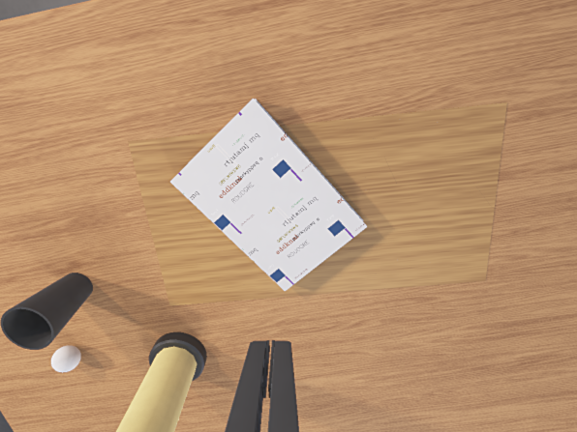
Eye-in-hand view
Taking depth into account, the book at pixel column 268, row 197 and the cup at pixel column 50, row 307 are 0.31 meters apart.
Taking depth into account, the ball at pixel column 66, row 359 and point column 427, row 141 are 0.62 meters apart.
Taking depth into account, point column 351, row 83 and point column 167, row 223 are 0.31 meters apart.
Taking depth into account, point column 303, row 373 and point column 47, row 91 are 0.56 meters apart.
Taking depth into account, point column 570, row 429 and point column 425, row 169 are 0.58 meters apart.
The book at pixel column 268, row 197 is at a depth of 0.42 meters.
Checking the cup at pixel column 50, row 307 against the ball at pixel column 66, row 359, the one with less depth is the cup.
